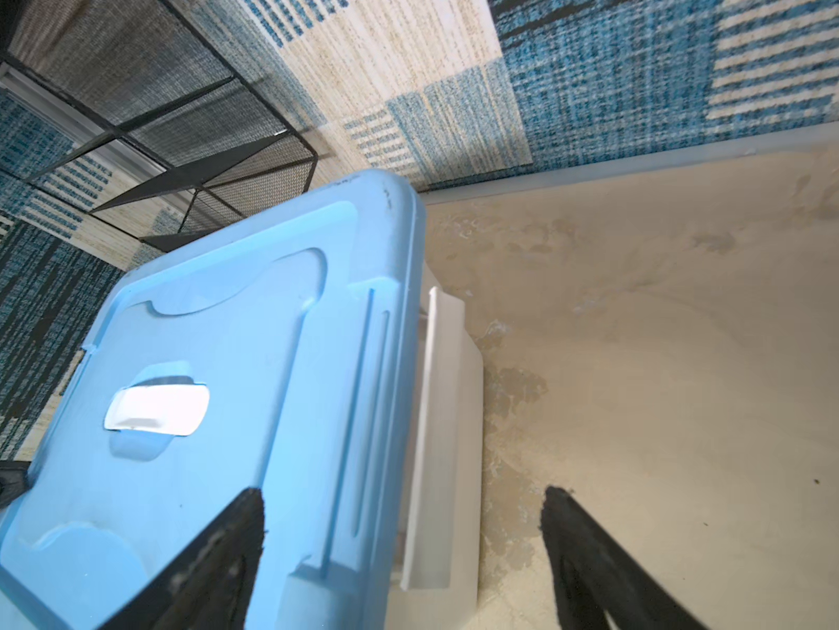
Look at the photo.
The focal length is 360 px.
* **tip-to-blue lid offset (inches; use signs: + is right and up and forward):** [-2.6, 0.0, 4.2]
